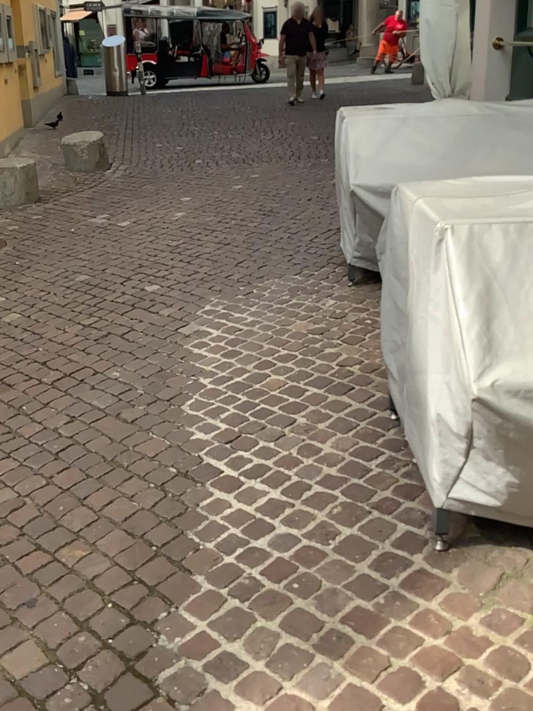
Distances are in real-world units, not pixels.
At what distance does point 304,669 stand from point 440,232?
1.15 metres

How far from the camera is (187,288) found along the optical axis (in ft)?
15.5

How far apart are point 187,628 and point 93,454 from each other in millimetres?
1068

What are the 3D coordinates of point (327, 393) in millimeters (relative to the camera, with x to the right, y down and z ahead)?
(250, 159, 3338)

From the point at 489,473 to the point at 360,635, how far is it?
0.53 m

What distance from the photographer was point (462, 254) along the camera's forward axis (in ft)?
6.77

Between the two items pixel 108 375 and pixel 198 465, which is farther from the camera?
pixel 108 375

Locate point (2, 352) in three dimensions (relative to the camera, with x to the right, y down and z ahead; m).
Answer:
(-1.38, -0.01, 4.12)

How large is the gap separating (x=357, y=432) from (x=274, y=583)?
0.89 meters

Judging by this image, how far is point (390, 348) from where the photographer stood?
276 cm

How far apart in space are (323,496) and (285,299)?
1.92 m

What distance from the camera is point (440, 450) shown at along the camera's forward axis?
225 centimetres

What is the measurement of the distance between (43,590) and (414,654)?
1.05 meters

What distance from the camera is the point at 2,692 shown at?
198cm

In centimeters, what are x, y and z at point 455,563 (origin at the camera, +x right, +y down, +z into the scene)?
(52, 57, 228)

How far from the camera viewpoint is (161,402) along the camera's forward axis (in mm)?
3406

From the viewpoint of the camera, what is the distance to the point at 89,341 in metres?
4.13

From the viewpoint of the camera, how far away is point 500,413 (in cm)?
192

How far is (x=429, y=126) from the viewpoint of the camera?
14.5 ft
